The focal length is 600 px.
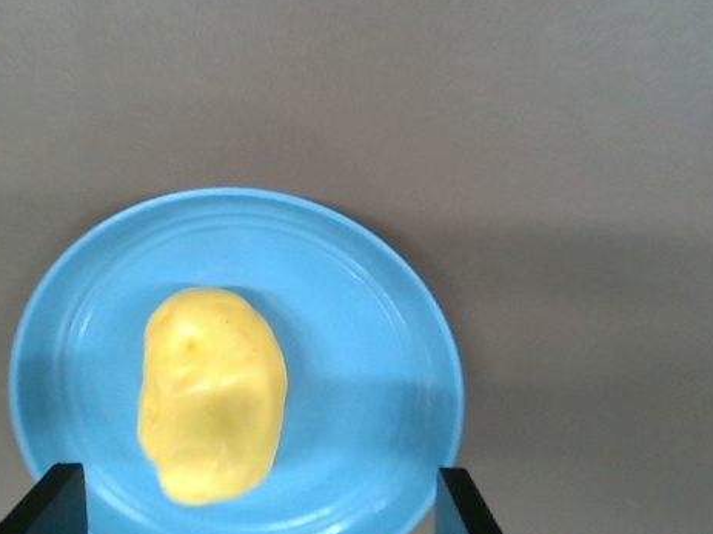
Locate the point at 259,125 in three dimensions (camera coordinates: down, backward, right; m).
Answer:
(-0.059, -0.246, -0.041)

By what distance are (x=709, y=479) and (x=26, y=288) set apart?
13.24 inches

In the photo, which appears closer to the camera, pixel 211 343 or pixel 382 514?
pixel 211 343

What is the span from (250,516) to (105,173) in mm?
176

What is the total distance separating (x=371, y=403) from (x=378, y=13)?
167 millimetres

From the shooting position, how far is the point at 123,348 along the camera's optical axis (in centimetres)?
26.2

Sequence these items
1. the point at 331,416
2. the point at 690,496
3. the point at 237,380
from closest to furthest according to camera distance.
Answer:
the point at 237,380
the point at 331,416
the point at 690,496

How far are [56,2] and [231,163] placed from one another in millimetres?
95

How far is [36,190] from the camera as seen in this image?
24.7cm

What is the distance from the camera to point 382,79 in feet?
0.801

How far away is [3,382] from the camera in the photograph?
0.270 metres

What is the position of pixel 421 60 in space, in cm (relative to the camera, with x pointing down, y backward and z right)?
(-8.4, -24.3, 2.6)

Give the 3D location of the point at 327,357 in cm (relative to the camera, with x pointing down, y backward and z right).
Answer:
(4.1, -26.7, -1.4)

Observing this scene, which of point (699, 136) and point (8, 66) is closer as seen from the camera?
point (8, 66)

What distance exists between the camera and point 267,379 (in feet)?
0.776

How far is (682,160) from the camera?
10.27 inches

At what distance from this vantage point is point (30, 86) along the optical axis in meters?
0.236

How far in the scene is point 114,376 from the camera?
265 millimetres

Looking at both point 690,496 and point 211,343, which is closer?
point 211,343

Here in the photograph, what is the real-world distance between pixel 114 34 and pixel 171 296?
109 millimetres

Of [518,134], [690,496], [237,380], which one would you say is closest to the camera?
[237,380]

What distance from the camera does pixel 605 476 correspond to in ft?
0.981

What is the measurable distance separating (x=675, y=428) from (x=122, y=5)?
12.23 inches
